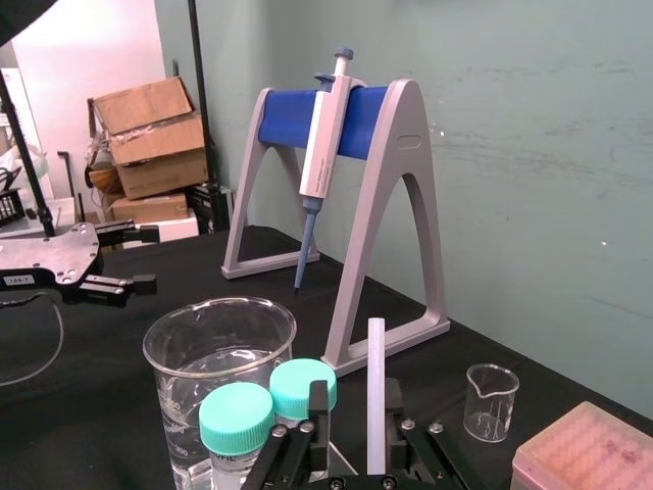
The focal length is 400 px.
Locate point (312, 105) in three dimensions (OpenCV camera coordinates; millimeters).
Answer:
(-21, -170, 467)

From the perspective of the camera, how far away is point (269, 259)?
2.153 ft

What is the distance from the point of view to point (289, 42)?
1.17m

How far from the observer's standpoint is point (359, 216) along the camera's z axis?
0.37 m

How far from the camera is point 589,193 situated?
0.58 m

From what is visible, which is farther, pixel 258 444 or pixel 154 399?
pixel 154 399

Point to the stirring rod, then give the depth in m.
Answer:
[373,393], 0.154 m

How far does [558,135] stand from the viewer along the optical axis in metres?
0.59

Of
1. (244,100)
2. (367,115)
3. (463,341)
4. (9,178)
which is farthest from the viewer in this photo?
(244,100)

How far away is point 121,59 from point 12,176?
1.50 metres

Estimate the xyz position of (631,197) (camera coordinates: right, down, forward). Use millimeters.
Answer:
(403, -73, 534)

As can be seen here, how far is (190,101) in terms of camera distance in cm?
179.9

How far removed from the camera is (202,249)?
2.418 feet

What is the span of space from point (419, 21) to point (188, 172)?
54.38 inches

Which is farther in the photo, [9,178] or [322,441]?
[9,178]

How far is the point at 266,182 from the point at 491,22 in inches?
41.03

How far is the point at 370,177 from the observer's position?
36.0 centimetres

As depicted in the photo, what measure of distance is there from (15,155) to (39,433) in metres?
1.25
